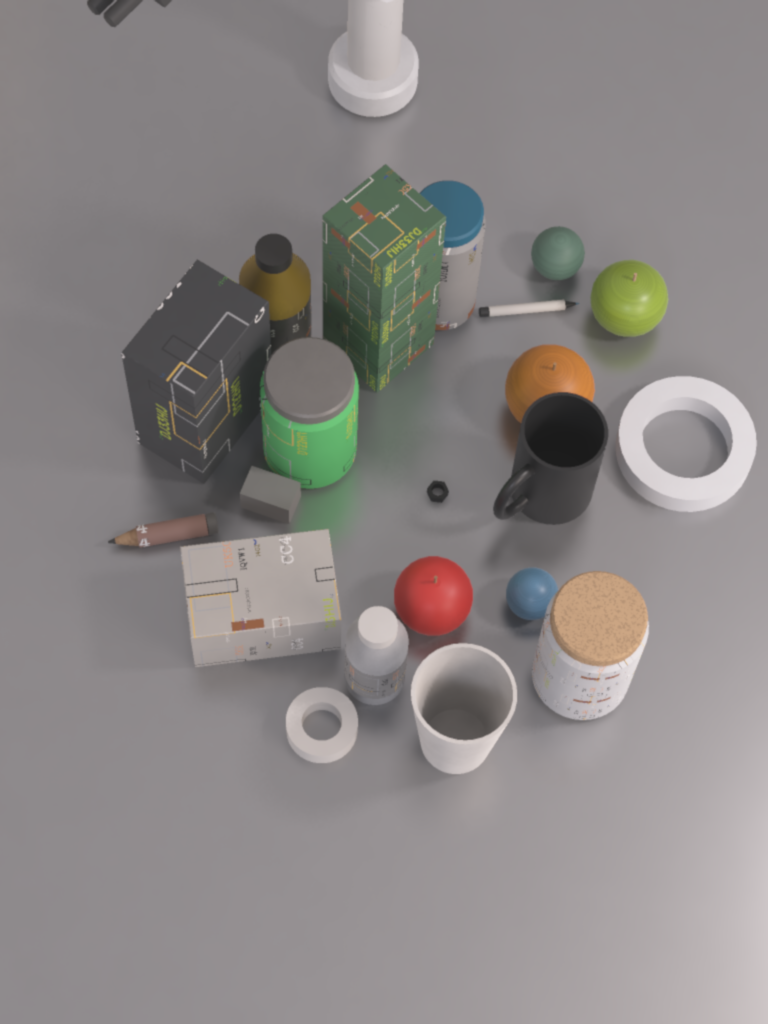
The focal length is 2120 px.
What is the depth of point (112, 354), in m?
1.825
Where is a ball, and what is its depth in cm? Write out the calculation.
Pixel: (530, 593)
Edge pixels: (518, 615), (541, 569)
Span in the image = sqrt((541 - 518)**2 + (615 - 569)**2) = 51 px
Real span ~ 4.2 cm
Depth = focal length * real span / span in the image = 2120 * 4.2 / 51 = 174.6 cm
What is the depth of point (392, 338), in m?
1.749
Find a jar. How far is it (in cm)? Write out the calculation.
Pixel: (309, 412)
Edge pixels: (262, 413), (357, 413)
Span in the image = 357 - 262 = 95 px
Real span ~ 7.6 cm
Depth = focal length * real span / span in the image = 2120 * 7.6 / 95 = 169.6 cm
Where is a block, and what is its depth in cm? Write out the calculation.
Pixel: (270, 494)
Edge pixels: (243, 485), (297, 504)
Span in the image = sqrt((297 - 243)**2 + (504 - 485)**2) = 57 px
Real span ~ 4.7 cm
Depth = focal length * real span / span in the image = 2120 * 4.7 / 57 = 174.8 cm
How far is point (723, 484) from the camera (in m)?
1.763
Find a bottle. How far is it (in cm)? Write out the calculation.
Pixel: (375, 656)
Edge pixels: (345, 655), (406, 655)
Span in the image = 406 - 345 = 61 px
Real span ~ 4.7 cm
Depth = focal length * real span / span in the image = 2120 * 4.7 / 61 = 163.3 cm
